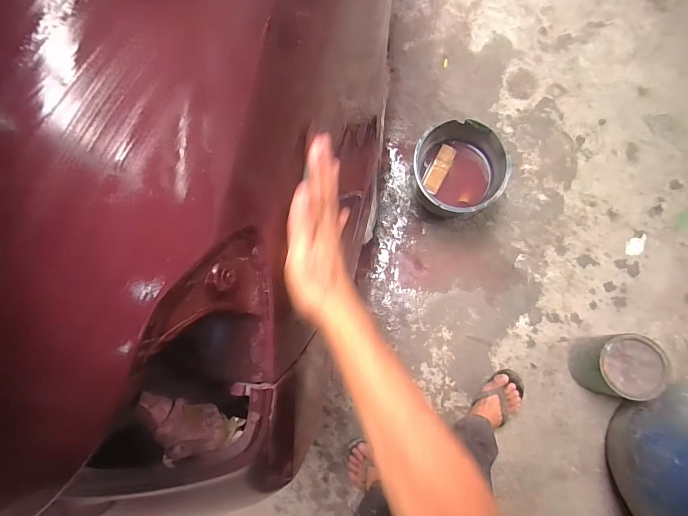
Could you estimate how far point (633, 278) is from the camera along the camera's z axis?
113.4cm

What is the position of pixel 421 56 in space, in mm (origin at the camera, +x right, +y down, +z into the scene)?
(249, -645, 1257)

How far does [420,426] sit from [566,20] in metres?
1.316

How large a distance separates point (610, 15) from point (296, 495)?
5.641ft

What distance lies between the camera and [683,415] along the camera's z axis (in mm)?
769

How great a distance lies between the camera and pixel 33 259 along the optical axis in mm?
229

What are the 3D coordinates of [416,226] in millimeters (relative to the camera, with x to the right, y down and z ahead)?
(232, -98, 1240)

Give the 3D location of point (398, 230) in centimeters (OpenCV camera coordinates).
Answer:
(17.5, -8.7, 124.1)

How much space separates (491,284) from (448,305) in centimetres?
14.5

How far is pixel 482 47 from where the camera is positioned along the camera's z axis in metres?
1.209

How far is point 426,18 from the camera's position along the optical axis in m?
1.245

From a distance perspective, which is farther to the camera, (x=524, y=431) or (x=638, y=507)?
(x=524, y=431)

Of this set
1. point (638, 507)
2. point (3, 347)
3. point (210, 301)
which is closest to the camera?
point (3, 347)

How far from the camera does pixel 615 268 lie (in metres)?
1.142

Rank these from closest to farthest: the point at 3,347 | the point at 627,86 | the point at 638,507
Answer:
the point at 3,347 < the point at 638,507 < the point at 627,86

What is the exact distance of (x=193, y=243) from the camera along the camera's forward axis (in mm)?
292

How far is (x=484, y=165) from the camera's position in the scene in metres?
1.096

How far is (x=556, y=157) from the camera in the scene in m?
1.182

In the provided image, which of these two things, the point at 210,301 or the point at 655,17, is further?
the point at 655,17

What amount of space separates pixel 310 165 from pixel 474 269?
0.937 m

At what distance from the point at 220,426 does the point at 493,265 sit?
38.29 inches

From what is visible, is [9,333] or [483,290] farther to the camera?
[483,290]

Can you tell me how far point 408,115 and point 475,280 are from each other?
564mm
